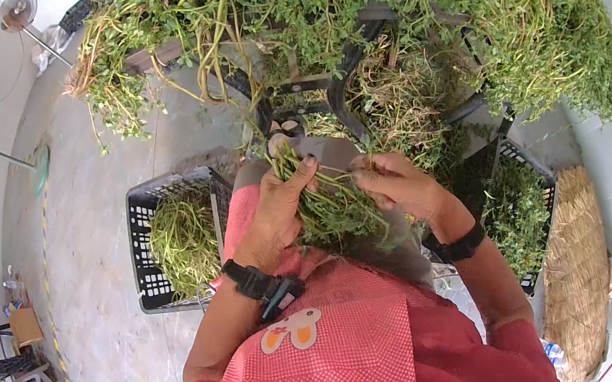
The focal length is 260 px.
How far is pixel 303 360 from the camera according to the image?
19.2 centimetres

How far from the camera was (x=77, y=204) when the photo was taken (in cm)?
119.0

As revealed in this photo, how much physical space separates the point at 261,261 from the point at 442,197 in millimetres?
230

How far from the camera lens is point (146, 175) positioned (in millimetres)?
1116

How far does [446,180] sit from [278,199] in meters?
0.889

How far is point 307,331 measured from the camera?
0.225 m

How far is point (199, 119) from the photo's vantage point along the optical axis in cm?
117.3

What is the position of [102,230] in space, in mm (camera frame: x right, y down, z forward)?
(-1123, 191, 1106)

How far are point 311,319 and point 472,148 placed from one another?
3.830ft

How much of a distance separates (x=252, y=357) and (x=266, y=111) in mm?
633

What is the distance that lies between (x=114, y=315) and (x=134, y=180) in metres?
0.704

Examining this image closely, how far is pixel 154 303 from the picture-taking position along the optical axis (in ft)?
2.372

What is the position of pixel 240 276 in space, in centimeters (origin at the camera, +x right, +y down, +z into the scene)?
(-7.8, 10.1, 29.3)

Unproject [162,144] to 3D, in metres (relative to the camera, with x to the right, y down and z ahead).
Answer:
(-0.729, -0.252, 1.174)

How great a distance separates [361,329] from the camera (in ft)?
0.715

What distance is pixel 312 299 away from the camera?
30.6cm

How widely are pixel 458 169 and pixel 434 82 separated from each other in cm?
40.1

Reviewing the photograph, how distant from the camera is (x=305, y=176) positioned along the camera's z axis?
312 millimetres
